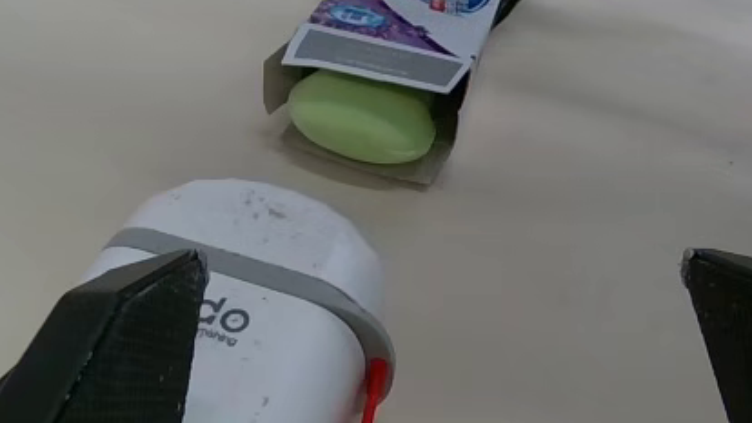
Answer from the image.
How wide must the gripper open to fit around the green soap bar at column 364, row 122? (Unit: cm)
2.8 centimeters.
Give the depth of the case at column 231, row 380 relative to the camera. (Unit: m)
0.134 meters.
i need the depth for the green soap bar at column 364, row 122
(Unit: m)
0.245 meters.
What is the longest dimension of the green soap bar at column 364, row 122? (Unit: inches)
2.1 inches.
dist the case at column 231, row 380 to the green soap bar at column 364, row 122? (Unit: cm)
13.0 centimeters.
